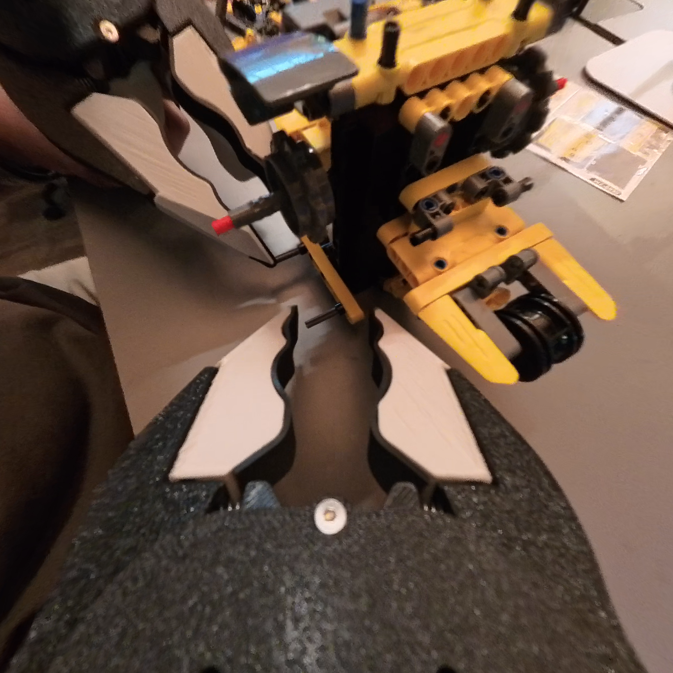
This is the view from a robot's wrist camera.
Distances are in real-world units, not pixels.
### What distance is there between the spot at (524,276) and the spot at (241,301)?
0.155 metres

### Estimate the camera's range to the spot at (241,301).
0.185 metres

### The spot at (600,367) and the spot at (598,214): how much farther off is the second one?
0.049 metres

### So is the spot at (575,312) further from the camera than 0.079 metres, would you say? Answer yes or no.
yes

